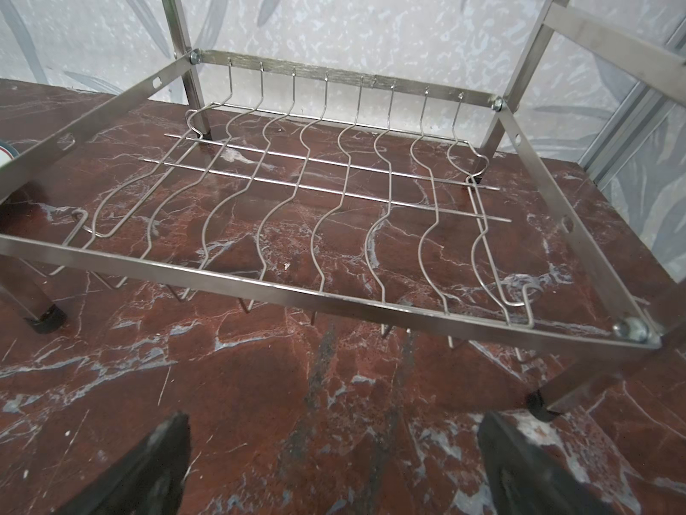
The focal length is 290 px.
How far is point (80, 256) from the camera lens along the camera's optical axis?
4.46 inches

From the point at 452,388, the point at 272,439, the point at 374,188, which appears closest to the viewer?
the point at 272,439

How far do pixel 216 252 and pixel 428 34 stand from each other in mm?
346

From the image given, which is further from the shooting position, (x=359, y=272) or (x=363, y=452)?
(x=359, y=272)

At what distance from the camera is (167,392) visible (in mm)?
160

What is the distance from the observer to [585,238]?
0.156 m

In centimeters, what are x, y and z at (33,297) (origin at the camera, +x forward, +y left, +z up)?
(15.8, 17.8, -2.1)

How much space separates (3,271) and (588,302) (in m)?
0.390

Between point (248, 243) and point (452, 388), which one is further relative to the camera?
point (248, 243)

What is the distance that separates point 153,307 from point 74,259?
3.37 inches

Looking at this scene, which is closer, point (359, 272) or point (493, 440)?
point (493, 440)

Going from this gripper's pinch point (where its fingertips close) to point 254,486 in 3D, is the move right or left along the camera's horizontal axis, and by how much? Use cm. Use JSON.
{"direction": "left", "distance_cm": 4.0}

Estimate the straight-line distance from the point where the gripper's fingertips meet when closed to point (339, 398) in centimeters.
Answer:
8.0

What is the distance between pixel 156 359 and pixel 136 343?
1.8cm

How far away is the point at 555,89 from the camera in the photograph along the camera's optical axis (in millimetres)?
380

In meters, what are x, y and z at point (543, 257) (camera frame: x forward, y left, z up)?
(0.272, -0.183, 0.000)

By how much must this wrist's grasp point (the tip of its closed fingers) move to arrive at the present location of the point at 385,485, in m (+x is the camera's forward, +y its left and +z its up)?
(0.052, -0.024, -0.056)

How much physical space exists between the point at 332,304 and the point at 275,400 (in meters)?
0.086

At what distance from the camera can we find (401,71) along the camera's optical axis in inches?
15.09

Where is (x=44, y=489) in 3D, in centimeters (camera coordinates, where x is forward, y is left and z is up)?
(12.7, 13.8, -10.0)

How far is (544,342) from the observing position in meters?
0.115

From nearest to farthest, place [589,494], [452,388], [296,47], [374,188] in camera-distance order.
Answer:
[589,494]
[452,388]
[374,188]
[296,47]

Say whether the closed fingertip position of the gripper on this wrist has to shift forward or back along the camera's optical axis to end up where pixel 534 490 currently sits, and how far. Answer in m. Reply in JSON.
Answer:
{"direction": "back", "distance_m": 0.023}

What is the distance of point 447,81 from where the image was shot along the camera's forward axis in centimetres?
38.8

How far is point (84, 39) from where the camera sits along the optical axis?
37.9 cm

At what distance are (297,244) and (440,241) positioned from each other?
0.430 feet

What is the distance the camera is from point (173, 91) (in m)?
0.414
